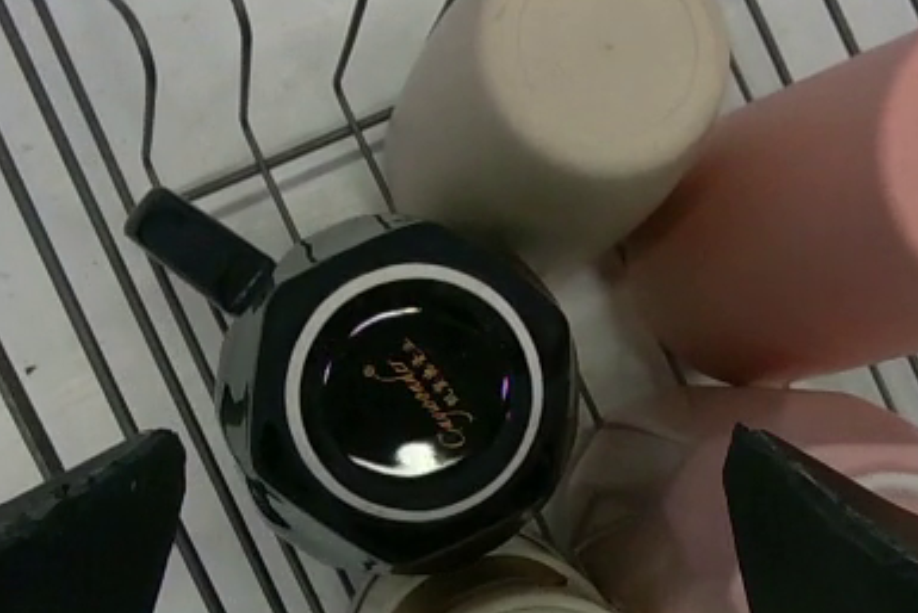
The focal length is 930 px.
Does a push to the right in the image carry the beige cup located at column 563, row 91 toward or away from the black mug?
away from
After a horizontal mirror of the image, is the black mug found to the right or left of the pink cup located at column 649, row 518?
right
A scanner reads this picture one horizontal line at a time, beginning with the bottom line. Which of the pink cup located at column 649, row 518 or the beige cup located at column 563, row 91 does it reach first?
the pink cup
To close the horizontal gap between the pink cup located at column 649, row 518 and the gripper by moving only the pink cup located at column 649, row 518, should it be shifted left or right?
left
